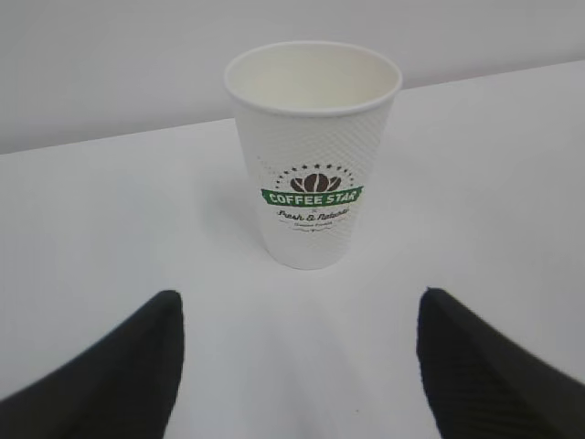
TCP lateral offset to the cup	right by 0.7 centimeters
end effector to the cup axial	11.7 centimeters
